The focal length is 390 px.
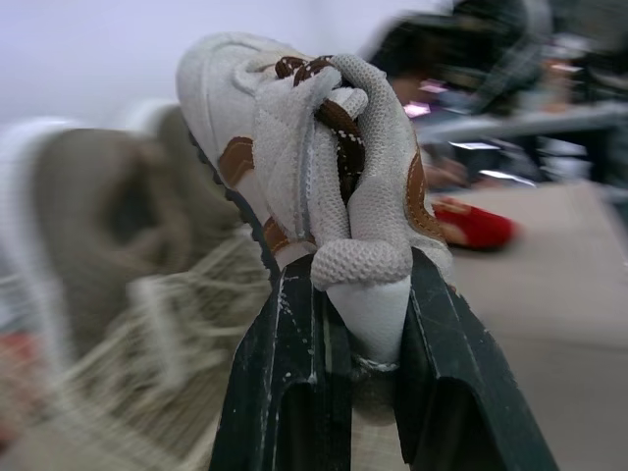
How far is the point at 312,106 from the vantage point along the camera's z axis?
7.7 cm

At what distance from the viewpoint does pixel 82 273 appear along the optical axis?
23.0cm

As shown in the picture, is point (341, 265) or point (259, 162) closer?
point (341, 265)

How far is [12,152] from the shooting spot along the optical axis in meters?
0.219

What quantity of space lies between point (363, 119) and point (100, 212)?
20.3cm

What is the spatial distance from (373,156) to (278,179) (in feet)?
0.069

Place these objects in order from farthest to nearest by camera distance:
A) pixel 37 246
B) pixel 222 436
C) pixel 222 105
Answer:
pixel 37 246
pixel 222 105
pixel 222 436

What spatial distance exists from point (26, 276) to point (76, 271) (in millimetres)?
32

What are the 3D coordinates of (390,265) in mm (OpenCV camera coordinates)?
(12, 5, 61)

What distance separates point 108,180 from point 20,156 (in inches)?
2.00

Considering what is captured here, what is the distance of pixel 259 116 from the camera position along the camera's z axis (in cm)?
9.4

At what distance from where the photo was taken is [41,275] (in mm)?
230

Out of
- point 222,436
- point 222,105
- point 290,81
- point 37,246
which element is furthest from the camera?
point 37,246

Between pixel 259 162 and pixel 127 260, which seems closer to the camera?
pixel 259 162

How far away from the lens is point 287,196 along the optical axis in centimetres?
8.1

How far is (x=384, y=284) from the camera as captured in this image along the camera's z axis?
0.200 feet

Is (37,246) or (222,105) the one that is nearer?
(222,105)

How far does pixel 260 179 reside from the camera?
9.0 cm

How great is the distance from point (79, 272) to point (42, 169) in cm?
6.3

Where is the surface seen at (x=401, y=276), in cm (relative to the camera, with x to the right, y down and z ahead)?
(1.4, 0.7, 6.2)

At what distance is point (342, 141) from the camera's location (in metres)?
0.078

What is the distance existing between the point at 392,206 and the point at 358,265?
0.69 inches

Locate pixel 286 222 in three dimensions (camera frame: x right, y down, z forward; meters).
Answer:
(-0.007, -0.002, 0.084)
